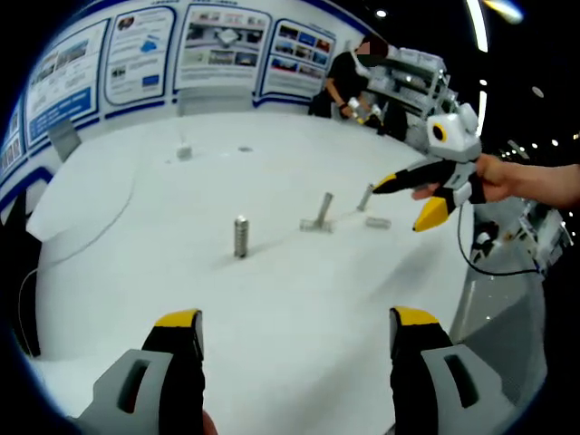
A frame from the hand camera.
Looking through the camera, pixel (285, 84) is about 197.0 centimeters away.
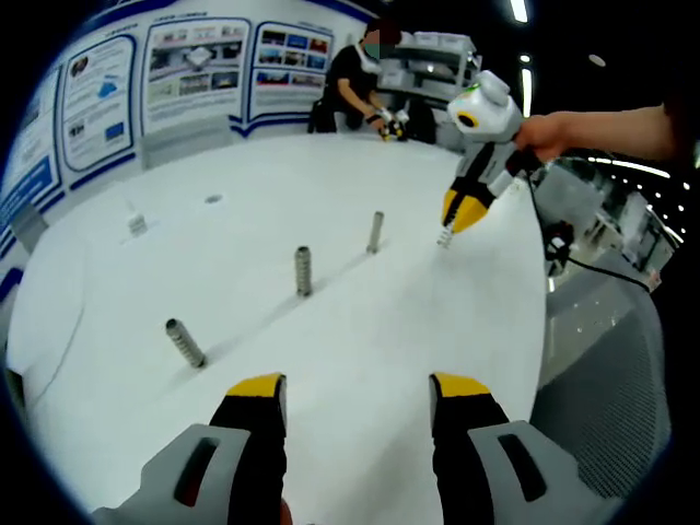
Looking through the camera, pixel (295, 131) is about 220.1 centimeters away.
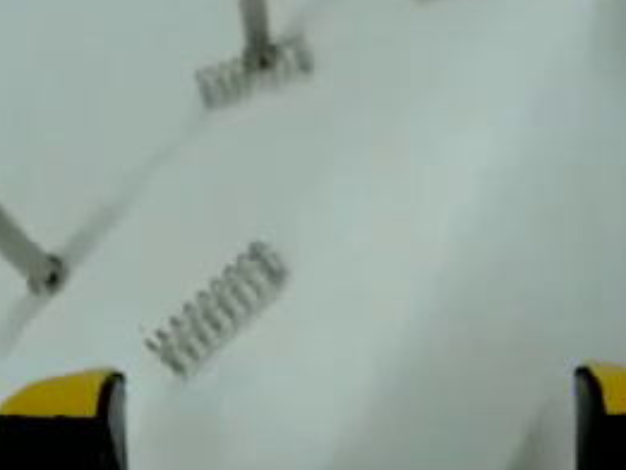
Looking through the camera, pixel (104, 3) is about 24.9 centimeters away.
